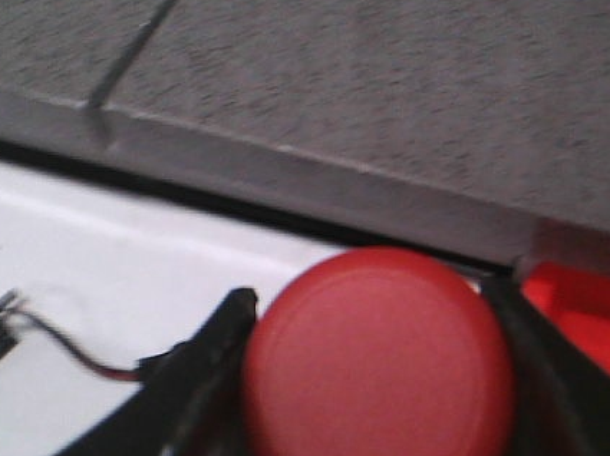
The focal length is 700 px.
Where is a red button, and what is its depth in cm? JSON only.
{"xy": [379, 390], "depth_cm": 8.9}
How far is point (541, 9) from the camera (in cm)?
39.5
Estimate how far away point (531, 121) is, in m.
0.345
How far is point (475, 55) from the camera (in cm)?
37.3
